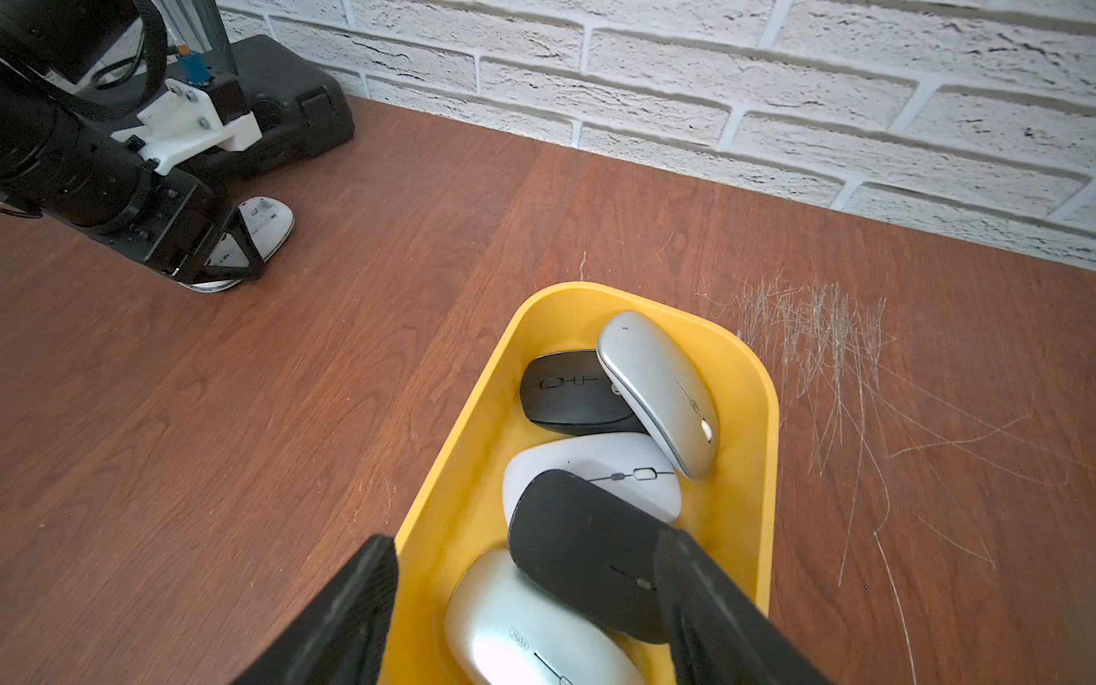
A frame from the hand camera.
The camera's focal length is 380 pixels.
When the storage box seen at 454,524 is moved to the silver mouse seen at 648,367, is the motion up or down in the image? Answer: Up
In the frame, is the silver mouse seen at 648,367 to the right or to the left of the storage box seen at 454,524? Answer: Right
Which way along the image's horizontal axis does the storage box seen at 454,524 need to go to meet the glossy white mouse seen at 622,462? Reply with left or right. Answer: Right
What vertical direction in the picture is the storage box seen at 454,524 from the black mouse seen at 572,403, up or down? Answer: Down
